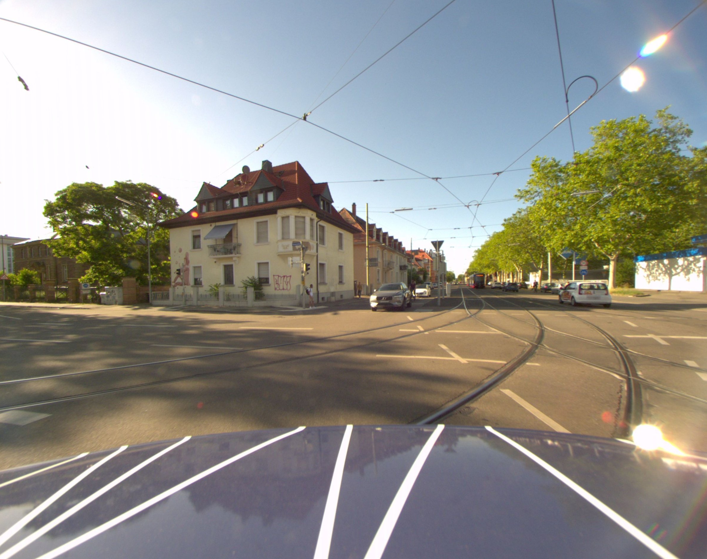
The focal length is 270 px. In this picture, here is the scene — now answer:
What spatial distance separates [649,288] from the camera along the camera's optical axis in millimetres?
30329

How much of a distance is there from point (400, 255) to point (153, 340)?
47.7m

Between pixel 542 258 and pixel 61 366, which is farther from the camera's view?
pixel 542 258

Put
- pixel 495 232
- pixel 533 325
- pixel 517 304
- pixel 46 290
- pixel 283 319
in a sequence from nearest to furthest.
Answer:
pixel 533 325 → pixel 283 319 → pixel 517 304 → pixel 46 290 → pixel 495 232

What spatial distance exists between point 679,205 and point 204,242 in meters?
38.3

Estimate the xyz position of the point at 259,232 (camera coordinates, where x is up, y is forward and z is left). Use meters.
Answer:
(3.78, 22.01, 7.69)

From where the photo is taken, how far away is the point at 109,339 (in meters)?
8.80

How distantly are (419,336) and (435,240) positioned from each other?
11843 mm

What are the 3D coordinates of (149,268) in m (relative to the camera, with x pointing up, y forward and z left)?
(1.13, 27.22, 20.76)

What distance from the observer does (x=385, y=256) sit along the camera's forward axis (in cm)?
4325

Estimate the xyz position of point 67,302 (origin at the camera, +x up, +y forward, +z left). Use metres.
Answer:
(-2.56, 29.67, 32.13)

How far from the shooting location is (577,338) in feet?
24.1

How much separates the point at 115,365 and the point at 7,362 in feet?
9.51

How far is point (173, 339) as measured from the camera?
8.55 metres

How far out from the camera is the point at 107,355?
21.3 ft

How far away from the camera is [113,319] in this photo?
14772 mm

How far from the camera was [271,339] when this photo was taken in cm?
815

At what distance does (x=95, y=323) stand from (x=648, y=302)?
33707 mm

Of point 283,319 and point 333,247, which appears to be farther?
point 333,247

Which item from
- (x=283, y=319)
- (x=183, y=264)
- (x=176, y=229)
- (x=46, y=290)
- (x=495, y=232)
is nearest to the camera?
(x=283, y=319)

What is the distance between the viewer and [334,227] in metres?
25.8

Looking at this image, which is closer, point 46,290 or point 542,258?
point 46,290

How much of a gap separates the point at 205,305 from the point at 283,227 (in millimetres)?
8235
